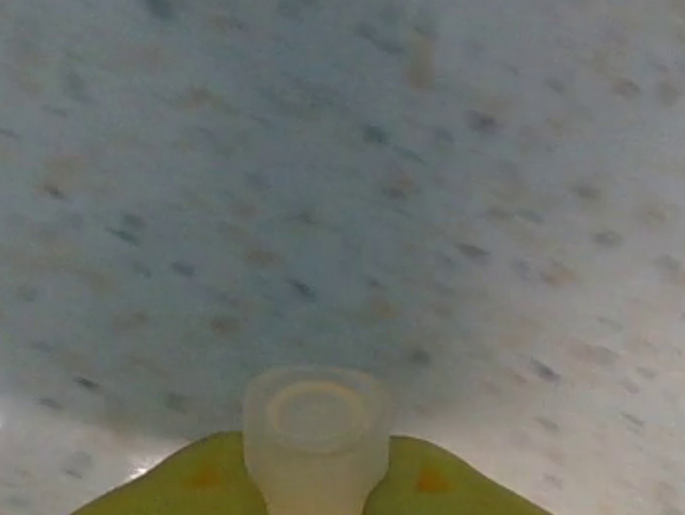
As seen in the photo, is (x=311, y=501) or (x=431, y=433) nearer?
(x=311, y=501)

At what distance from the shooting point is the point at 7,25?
0.09m

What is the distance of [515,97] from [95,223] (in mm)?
54

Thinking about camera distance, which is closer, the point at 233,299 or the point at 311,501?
the point at 311,501

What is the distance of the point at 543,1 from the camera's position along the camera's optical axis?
0.299 feet

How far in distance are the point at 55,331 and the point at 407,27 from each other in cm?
5.8

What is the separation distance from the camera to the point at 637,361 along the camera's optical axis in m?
0.10

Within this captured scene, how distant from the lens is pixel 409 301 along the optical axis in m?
0.10

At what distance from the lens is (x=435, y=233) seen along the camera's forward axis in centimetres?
9.8

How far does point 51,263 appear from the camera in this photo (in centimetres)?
9.6

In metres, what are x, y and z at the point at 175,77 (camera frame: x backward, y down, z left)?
(-0.090, -0.021, 0.020)

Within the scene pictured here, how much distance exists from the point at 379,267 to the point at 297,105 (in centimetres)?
2.3

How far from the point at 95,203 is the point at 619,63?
0.07 meters

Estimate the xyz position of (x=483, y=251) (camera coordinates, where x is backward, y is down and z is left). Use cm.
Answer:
(-9.9, -0.1, -1.8)

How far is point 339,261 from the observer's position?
98 mm

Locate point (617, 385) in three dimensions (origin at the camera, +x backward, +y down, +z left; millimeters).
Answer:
(-106, 17, -36)

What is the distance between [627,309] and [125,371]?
65mm

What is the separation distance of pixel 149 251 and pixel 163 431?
2.5cm

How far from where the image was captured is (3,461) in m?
0.10

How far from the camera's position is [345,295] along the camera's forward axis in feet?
0.33
